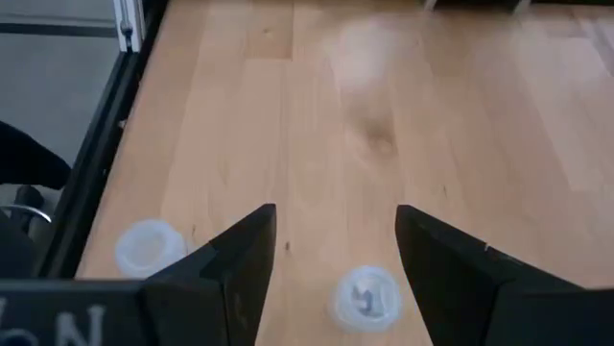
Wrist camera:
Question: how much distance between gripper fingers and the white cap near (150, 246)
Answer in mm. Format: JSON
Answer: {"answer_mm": 108}

